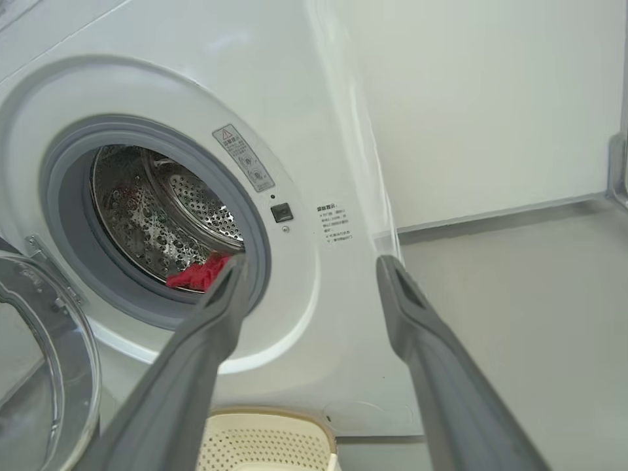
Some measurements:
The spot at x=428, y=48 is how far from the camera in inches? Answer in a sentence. The distance between the lens and the spot at x=428, y=48 is 30.6 inches.
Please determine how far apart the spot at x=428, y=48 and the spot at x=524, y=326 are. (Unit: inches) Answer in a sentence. The real-world distance between the spot at x=428, y=48 and the spot at x=524, y=326 is approximately 26.0 inches.
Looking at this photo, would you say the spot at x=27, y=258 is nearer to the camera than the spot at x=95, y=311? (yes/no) yes
